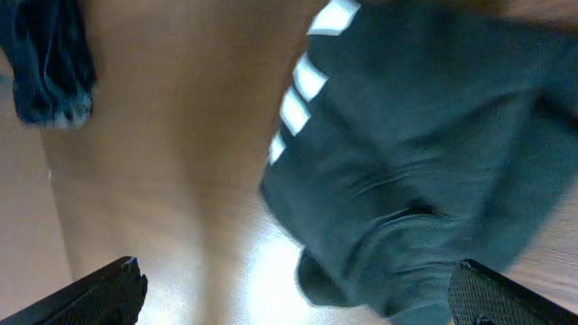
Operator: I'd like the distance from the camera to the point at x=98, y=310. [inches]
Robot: 3.0 in
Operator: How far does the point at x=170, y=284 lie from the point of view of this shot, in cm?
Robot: 54.5 cm
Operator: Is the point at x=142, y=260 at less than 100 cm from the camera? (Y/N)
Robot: Y
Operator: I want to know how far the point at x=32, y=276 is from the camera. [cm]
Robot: 87.9 cm
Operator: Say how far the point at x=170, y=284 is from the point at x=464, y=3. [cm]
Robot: 54.3 cm
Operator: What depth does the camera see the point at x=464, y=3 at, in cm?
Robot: 19.9 cm
